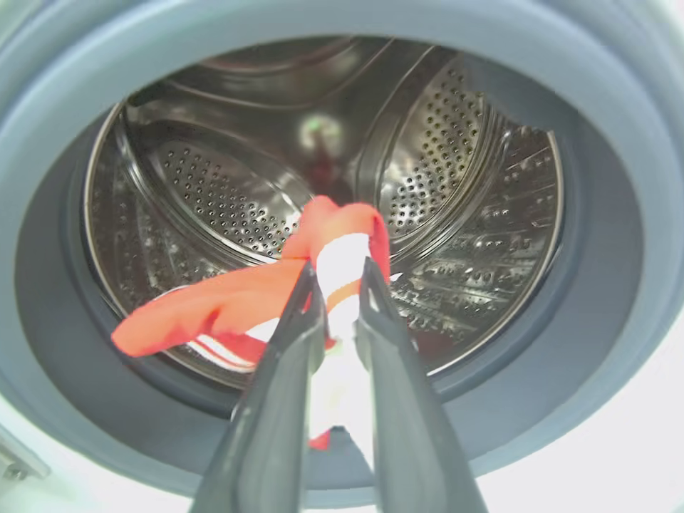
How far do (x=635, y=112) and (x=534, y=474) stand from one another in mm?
261

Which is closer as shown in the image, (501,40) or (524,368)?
(501,40)

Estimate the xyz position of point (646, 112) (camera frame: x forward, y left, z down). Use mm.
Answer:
(105, -97, -46)

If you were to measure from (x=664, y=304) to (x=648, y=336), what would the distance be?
0.023 m

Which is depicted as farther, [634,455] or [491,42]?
[634,455]

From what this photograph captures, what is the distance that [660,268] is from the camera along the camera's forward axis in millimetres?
156

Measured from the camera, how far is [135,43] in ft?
0.308

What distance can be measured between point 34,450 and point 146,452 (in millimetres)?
65

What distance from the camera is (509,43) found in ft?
0.312

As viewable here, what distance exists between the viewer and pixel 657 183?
0.413ft

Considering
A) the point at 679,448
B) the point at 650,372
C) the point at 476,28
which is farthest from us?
the point at 679,448

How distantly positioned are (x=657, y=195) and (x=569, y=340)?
0.443ft

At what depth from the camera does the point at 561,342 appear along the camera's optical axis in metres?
0.240

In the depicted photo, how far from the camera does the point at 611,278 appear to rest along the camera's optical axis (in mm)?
195

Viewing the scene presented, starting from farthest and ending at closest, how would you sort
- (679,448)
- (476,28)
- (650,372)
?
1. (679,448)
2. (650,372)
3. (476,28)

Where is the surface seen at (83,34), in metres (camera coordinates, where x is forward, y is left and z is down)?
(0.094, 0.072, -0.062)

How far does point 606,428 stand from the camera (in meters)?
0.222

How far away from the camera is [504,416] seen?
0.852 feet

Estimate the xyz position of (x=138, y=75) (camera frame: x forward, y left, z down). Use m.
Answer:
(0.098, 0.058, -0.052)

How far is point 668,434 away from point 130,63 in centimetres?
35.3

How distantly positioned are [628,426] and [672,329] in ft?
0.308

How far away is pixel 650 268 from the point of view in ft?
0.525

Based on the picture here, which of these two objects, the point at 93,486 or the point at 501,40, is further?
the point at 93,486
